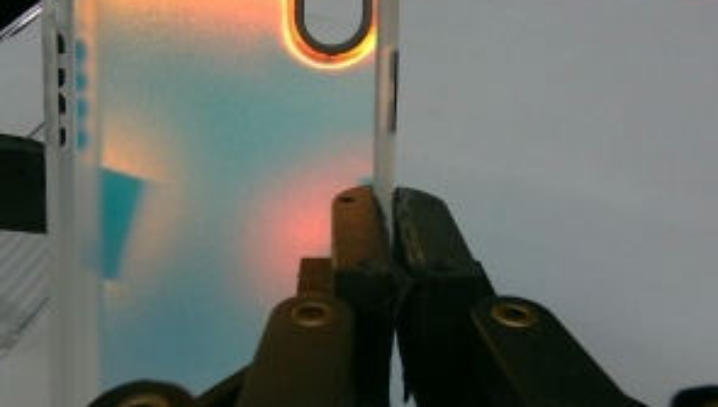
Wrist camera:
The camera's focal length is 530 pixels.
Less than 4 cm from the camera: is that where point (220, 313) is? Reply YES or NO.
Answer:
NO
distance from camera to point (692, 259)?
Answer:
Its depth is about 22.2 cm.
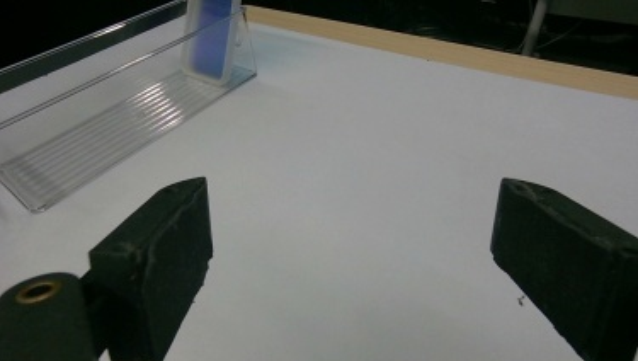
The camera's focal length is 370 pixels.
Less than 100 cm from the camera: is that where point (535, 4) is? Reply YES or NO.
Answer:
NO
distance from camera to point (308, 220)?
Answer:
Its depth is about 25.6 cm.
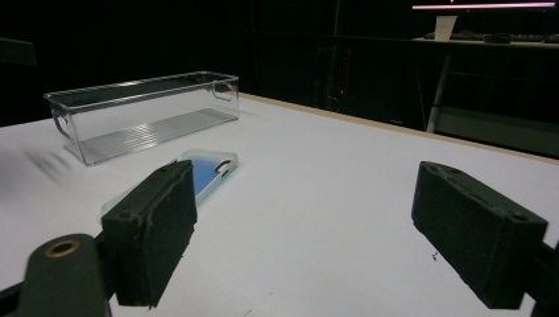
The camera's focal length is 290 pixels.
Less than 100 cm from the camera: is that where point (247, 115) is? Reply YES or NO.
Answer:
YES
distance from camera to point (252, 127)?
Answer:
Its depth is about 47.9 cm.
